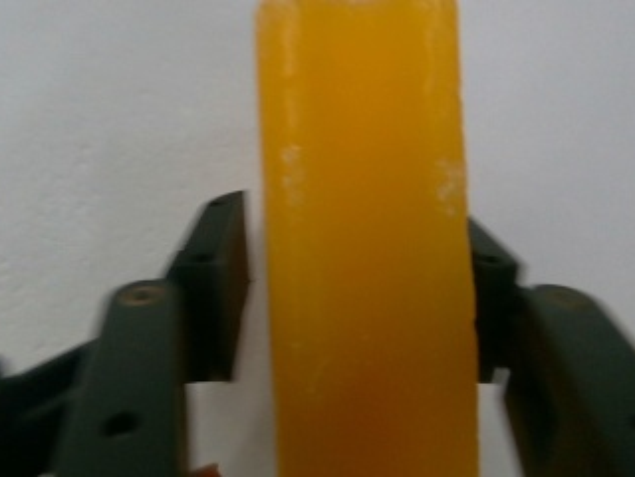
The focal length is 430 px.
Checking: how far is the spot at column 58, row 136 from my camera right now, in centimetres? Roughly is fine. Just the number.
13
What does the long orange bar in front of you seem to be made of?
Something waxy, like soap or smooth plastic
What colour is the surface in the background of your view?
The background surface is a pale greyish white.
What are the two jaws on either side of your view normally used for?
Gripping and holding objects
